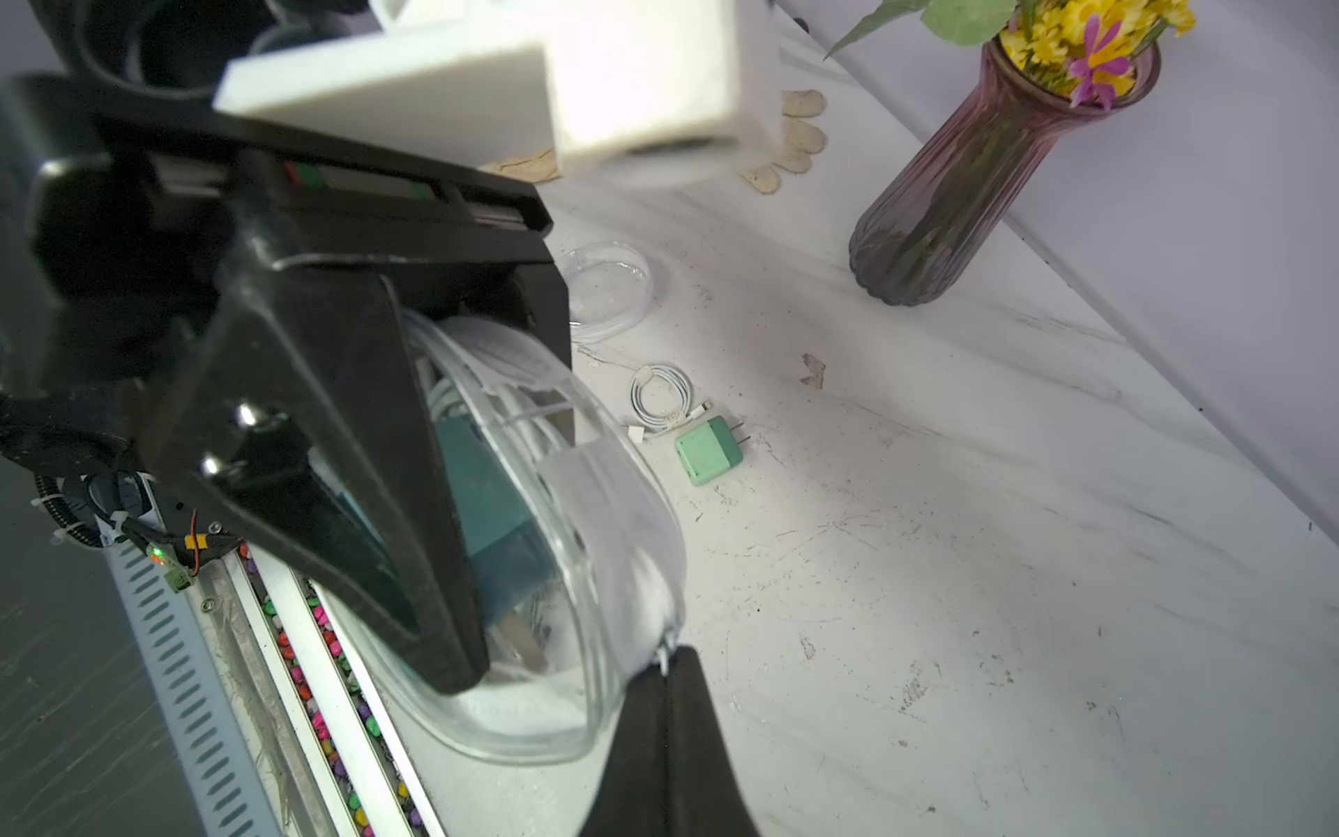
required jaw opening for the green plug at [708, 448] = 1.9 inches
